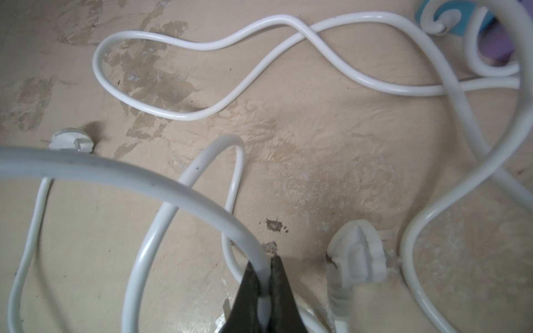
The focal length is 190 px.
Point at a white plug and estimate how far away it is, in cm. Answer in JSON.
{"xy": [357, 259], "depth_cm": 11.3}
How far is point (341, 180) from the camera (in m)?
0.150
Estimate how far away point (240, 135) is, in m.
0.180
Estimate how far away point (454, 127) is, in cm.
13.9
